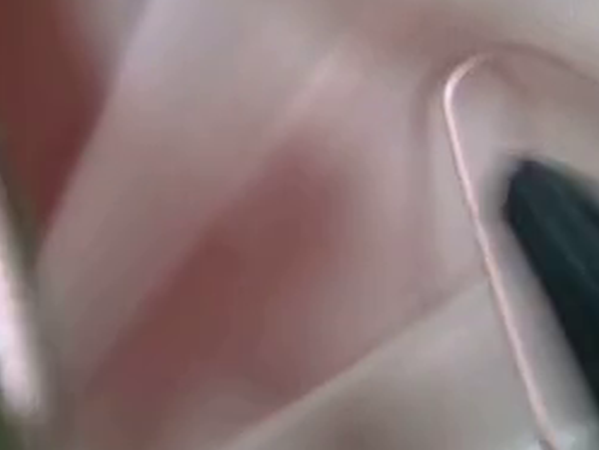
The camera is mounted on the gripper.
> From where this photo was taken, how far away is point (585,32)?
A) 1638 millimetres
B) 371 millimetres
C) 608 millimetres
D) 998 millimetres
B
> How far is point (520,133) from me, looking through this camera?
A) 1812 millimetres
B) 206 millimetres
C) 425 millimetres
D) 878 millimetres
C
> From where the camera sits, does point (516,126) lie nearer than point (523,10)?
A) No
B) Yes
A
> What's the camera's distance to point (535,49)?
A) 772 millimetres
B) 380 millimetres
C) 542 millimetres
B
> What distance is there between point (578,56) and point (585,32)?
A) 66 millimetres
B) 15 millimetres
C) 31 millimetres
B
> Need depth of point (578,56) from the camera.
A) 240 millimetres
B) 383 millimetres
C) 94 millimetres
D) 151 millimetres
B
